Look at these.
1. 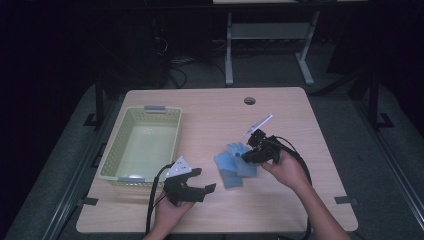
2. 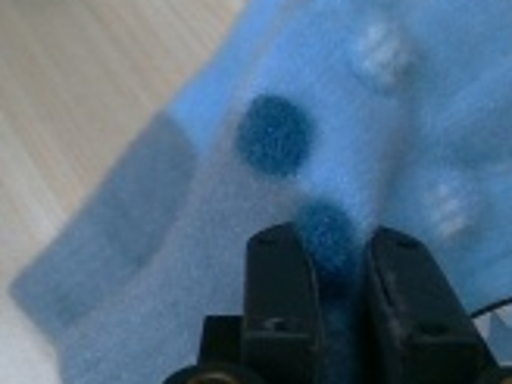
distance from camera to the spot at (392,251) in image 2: 90 mm.
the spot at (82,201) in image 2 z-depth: 198 mm.
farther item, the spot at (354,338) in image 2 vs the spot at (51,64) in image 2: The spot at (51,64) in image 2.
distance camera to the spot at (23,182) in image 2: 201 mm.
